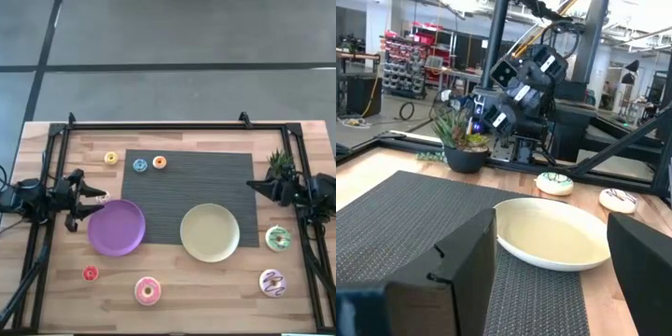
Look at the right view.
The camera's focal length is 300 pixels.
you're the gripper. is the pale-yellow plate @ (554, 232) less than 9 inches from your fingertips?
No.
